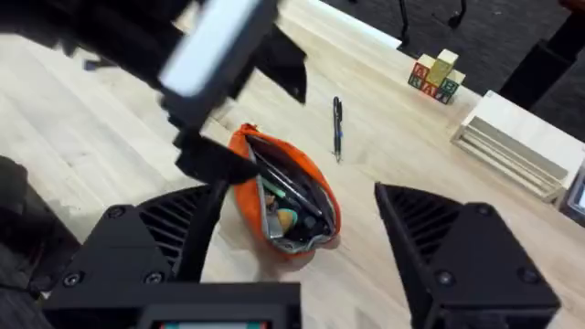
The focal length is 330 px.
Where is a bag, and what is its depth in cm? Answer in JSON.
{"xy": [312, 229], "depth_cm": 49.0}
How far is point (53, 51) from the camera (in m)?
0.702
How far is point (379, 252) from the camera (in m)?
0.507
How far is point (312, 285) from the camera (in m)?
0.479
